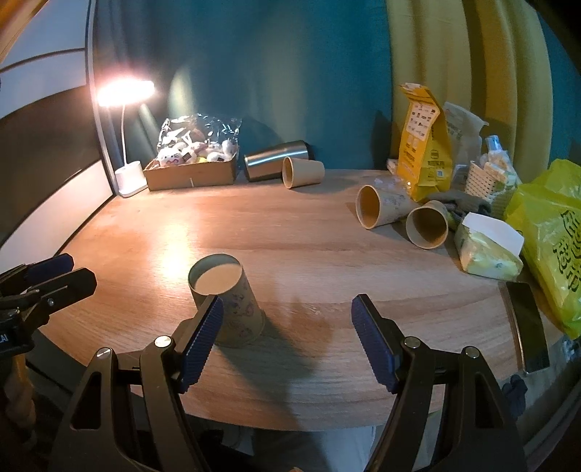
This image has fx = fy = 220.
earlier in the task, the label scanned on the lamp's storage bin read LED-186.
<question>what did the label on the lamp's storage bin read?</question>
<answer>the label read LED-186.</answer>
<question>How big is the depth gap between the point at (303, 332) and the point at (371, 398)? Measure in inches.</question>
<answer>about 2.7 inches</answer>
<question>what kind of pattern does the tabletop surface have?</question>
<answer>it has a streaky wood grain pattern.</answer>
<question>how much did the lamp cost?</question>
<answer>i can't tell what the lamp cost from a photo.</answer>
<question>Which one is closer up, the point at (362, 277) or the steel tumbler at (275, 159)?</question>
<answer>the point at (362, 277)</answer>
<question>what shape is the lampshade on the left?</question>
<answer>it's a rounded shape that flares out wider toward the bottom.</answer>
